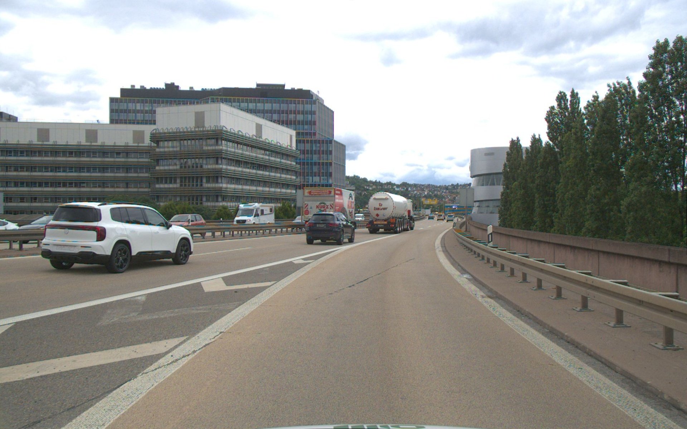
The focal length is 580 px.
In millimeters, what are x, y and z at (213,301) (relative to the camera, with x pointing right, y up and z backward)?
(-2405, -1529, -10255)

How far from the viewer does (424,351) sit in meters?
6.79

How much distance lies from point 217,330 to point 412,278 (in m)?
7.87

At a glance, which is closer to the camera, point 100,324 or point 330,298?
point 100,324

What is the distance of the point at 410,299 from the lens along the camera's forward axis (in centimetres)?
1093

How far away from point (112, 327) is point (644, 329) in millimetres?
7085

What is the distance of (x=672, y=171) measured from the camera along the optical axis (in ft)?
116

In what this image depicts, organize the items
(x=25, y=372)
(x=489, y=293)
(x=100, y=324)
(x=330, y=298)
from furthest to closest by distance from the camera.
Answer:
(x=489, y=293) → (x=330, y=298) → (x=100, y=324) → (x=25, y=372)

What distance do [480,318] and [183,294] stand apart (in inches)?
217

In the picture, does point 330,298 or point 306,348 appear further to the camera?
point 330,298

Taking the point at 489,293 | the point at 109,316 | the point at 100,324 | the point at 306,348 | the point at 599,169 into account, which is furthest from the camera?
the point at 599,169

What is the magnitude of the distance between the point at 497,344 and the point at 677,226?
33.1m

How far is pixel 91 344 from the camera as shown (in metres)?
6.76

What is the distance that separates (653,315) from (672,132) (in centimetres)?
3380

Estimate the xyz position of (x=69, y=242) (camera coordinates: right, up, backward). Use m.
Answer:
(-6.13, -0.66, -12.65)

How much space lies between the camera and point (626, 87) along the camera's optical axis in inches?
1808

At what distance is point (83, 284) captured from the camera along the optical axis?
11.9 meters

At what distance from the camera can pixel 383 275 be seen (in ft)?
50.1

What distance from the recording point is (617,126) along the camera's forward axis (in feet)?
154

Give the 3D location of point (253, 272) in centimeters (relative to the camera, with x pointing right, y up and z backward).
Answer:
(-257, -156, -1548)

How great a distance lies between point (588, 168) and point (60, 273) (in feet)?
169

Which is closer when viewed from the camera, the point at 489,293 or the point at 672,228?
the point at 489,293

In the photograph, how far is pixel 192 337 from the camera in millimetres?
7239
